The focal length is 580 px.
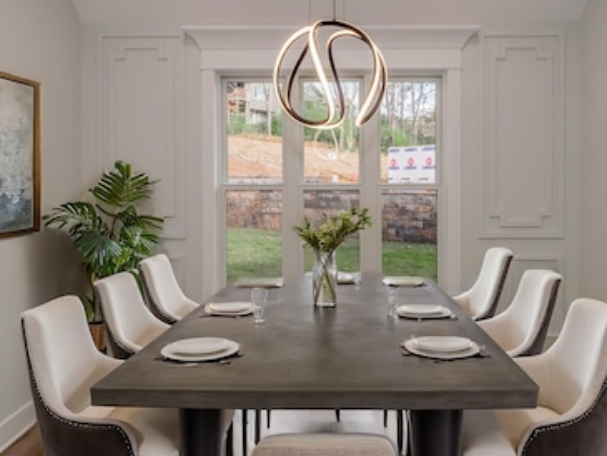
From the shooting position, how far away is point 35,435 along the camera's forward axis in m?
3.35

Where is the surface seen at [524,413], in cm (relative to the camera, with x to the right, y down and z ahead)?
(78, 65, 205)

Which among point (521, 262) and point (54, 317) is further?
point (521, 262)

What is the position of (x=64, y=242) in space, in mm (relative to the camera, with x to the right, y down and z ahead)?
(-1497, 79, 3774)

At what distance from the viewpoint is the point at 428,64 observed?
3.95 metres

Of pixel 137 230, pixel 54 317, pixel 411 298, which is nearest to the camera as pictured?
pixel 54 317

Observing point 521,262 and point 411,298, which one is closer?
point 411,298

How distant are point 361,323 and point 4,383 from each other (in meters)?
2.03

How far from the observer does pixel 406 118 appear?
428cm

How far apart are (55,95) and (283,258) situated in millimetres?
1882

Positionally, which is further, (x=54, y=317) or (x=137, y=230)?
(x=137, y=230)

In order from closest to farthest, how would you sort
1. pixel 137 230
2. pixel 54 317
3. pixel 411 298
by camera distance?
pixel 54 317
pixel 411 298
pixel 137 230

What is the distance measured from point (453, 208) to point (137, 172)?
223 cm

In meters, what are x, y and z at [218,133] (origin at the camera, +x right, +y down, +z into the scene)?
(-0.63, -0.71, 4.34)

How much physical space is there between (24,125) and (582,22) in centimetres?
359

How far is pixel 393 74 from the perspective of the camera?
4093 mm

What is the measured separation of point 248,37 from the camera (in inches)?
157

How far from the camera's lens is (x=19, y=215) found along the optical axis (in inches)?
128

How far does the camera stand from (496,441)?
73.3 inches

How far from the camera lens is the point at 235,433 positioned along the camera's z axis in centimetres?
328

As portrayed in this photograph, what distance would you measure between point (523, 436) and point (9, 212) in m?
2.69

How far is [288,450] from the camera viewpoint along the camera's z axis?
1.13 meters

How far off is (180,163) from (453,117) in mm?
1946
